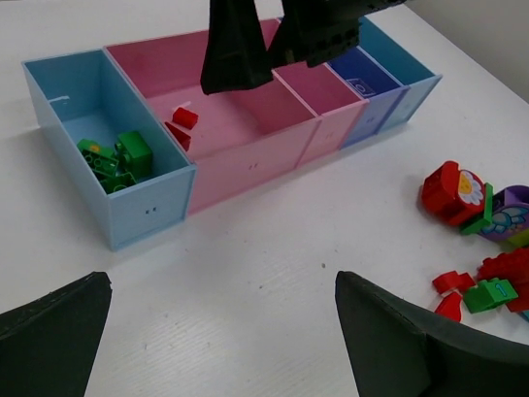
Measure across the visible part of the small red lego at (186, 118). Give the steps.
Physical size ~ 2.7 cm
Edge pixels: (174, 113), (196, 123)
Apparent size = sqrt((196 - 174)**2 + (123 - 113)**2) = 24 px
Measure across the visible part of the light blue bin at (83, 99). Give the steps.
Physical size ~ 18.0 cm
Edge pixels: (64, 56), (165, 228)
Apparent size = sqrt((165 - 64)**2 + (228 - 56)**2) = 199 px
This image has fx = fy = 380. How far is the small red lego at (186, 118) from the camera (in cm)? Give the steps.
Distance = focal length * physical size / apparent size = 380 * 2.7 / 24 = 42.8 cm
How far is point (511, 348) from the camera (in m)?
0.072
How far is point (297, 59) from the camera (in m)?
0.257
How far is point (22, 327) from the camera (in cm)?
9.2
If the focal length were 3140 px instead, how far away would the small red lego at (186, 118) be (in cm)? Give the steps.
Distance = focal length * physical size / apparent size = 3140 * 2.7 / 24 = 353.2 cm
